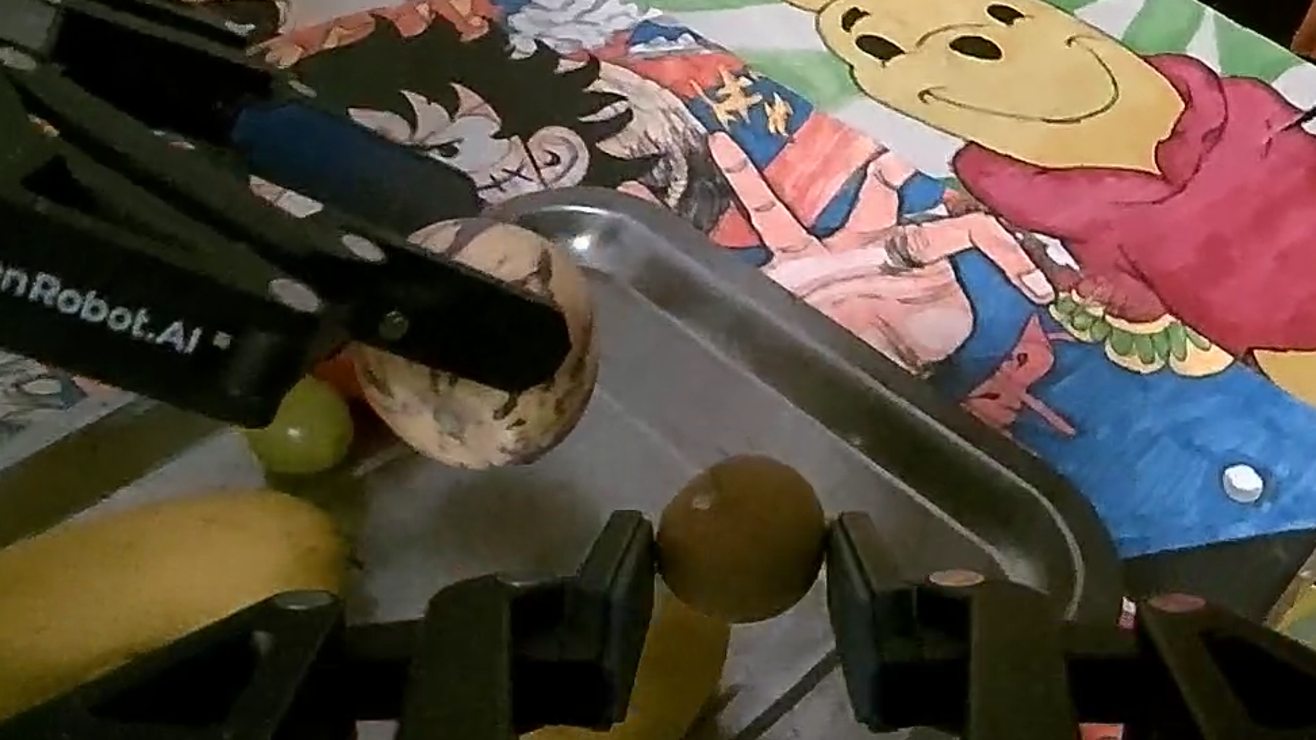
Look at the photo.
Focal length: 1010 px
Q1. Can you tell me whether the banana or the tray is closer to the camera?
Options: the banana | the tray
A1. the banana

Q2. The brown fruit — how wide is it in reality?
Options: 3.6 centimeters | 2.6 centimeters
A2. 2.6 centimeters

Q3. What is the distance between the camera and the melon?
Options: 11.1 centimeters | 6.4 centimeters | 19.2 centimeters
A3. 19.2 centimeters

